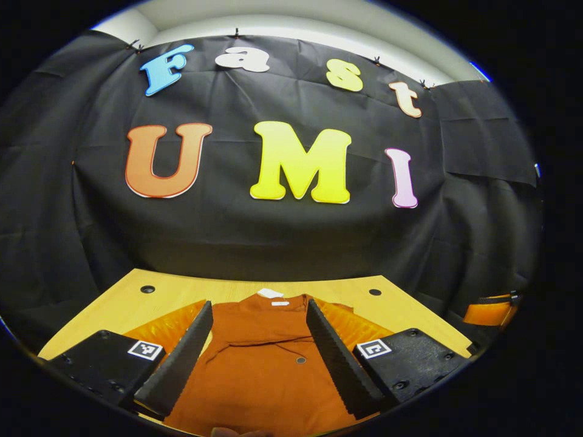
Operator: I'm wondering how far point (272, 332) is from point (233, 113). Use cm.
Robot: 78.7 centimeters
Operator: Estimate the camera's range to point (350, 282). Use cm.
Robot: 73.8 centimeters
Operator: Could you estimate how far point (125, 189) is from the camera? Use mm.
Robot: 495 millimeters
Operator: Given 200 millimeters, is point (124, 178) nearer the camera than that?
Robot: no
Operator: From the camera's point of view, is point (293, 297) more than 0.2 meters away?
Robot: yes
